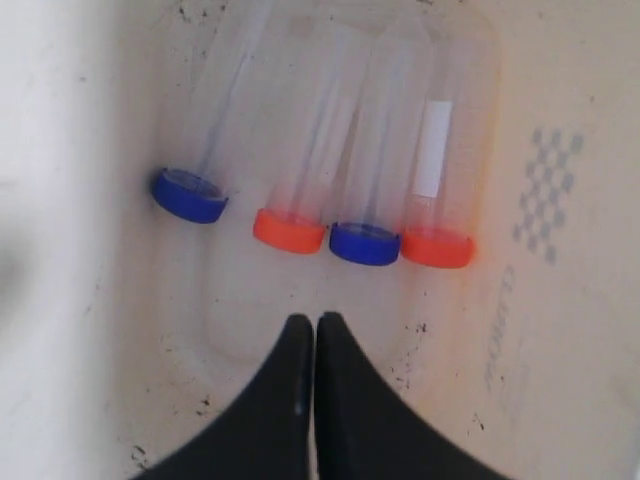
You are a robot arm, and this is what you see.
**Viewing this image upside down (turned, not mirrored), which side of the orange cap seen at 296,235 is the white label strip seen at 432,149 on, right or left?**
Left.

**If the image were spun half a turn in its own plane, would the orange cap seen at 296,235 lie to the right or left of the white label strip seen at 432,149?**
Right.

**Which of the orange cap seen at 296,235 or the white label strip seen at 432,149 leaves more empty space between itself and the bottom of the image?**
The white label strip.

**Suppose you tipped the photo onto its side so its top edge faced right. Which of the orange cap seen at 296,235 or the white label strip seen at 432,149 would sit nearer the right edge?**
The white label strip.

